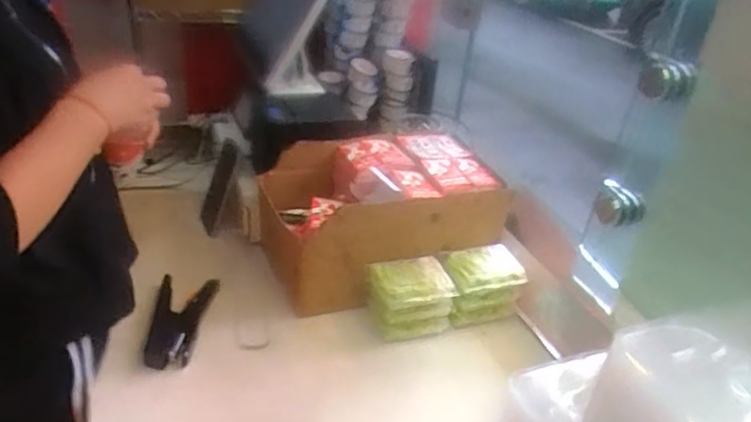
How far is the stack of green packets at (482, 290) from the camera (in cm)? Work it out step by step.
Endpoints: (456, 289), (527, 276)
Real size: about 10.8 cm
Apparent size = sqrt((527 - 456)^2 + (289 - 276)^2) = 72 px
Focal length: about 600 px
Depth = focal length * real size / apparent size = 600 * 10.8 / 72 = 90.0 cm
